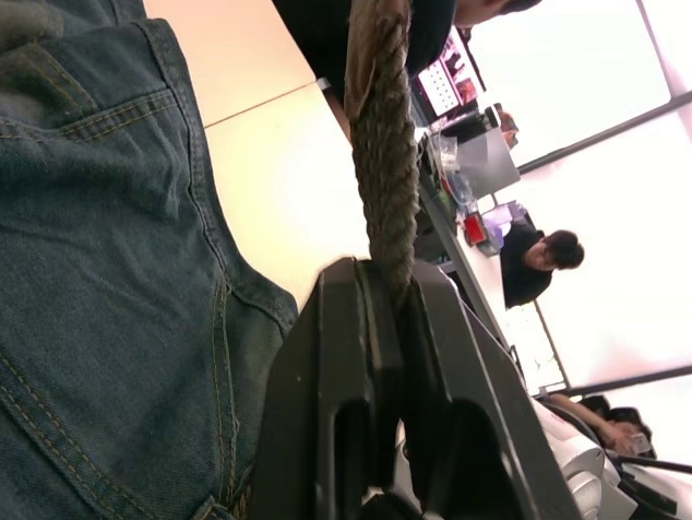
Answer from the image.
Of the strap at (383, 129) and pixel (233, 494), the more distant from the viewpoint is pixel (233, 494).
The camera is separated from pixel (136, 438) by 20.1 centimeters.
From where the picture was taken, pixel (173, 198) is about 26.7 centimeters away.
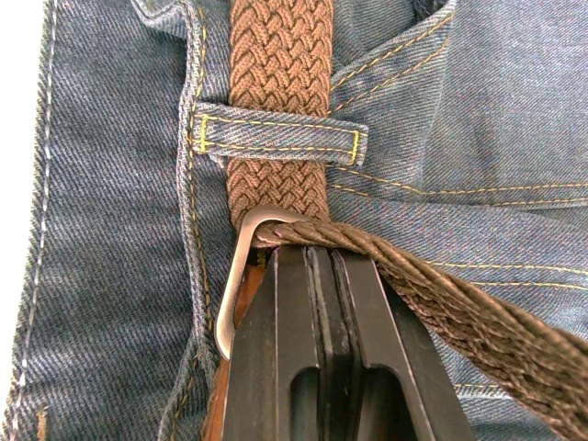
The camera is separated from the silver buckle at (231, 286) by 8.4 centimeters.
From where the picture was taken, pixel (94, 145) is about 9.6 centimeters away.
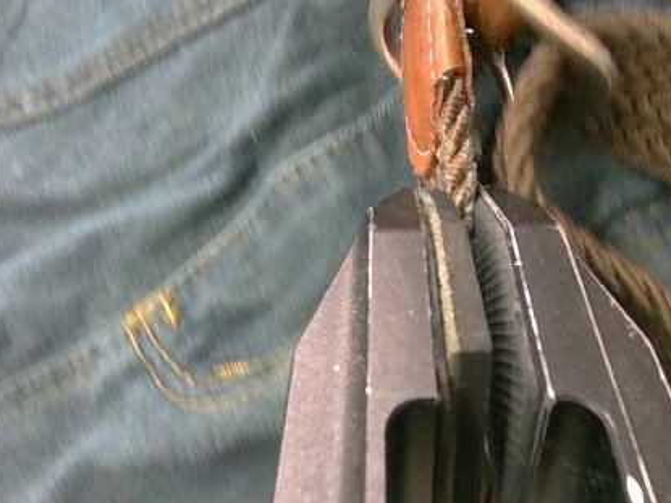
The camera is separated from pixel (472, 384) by 6.4 centimeters.
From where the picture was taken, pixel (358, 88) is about 15.5 centimeters away.
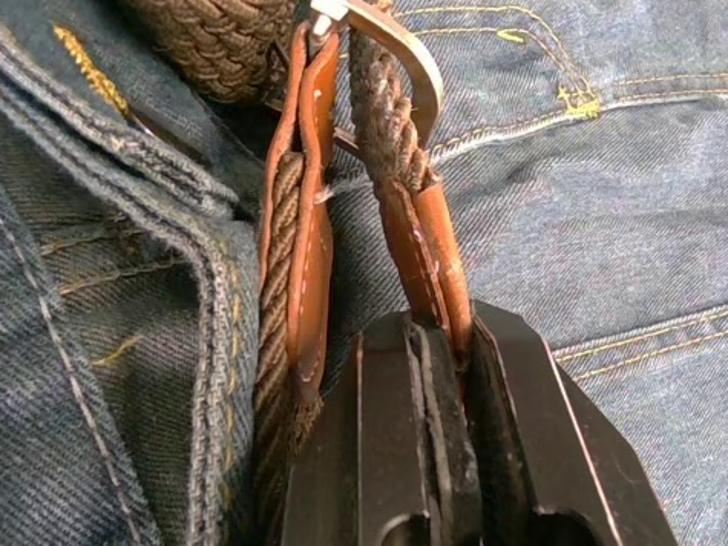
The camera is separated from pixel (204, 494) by 7.3 centimeters.
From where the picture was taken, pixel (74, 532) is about 8.5 centimeters away.
